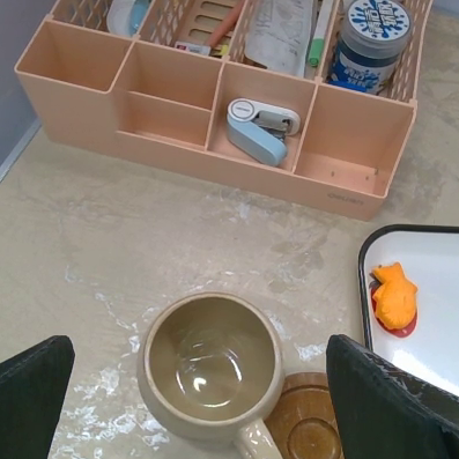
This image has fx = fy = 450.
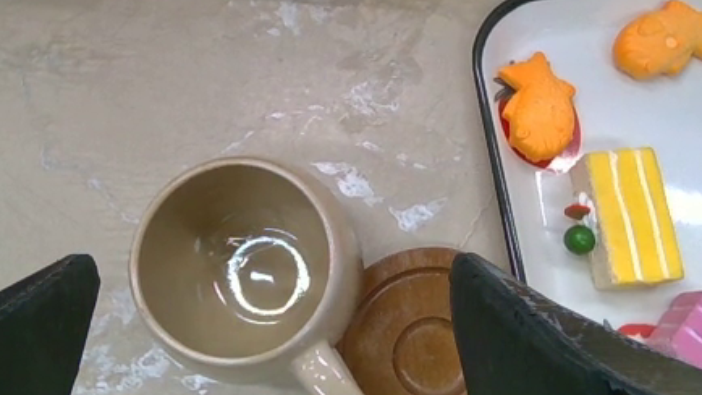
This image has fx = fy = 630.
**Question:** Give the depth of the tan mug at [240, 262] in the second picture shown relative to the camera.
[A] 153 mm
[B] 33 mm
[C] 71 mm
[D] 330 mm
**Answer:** D

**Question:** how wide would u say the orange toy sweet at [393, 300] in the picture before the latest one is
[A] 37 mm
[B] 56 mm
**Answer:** A

